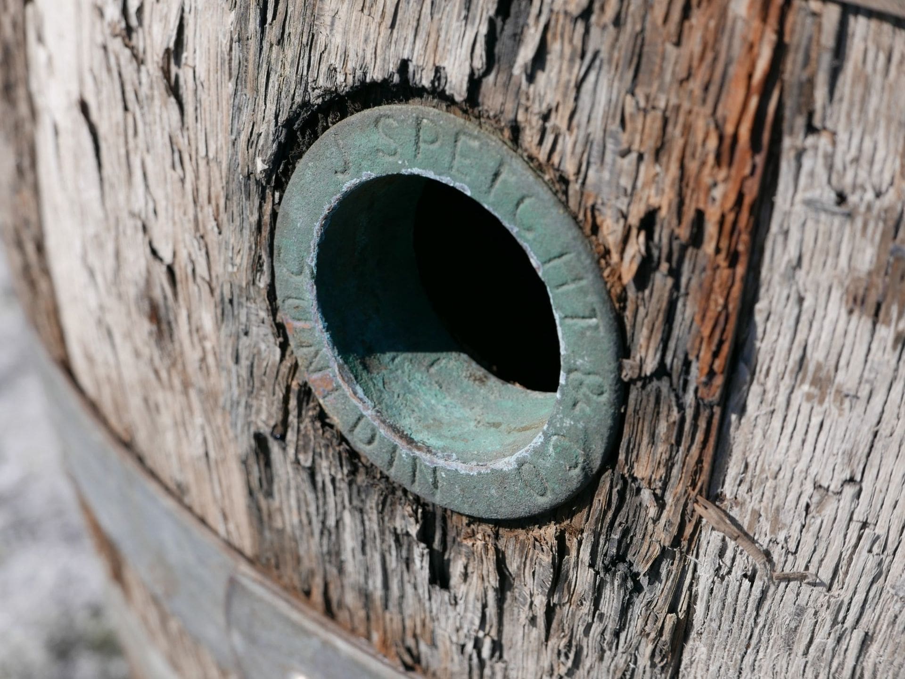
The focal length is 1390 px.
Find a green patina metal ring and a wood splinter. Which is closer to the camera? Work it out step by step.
Green patina metal ring: at (413, 348), depth ≈ 27.3 cm
Wood splinter: at (749, 544), depth ≈ 23.5 cm
Comparison: 23.5 < 27.3
Answer: wood splinter
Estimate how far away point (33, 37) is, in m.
0.301
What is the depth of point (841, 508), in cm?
22.7
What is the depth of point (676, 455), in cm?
23.5
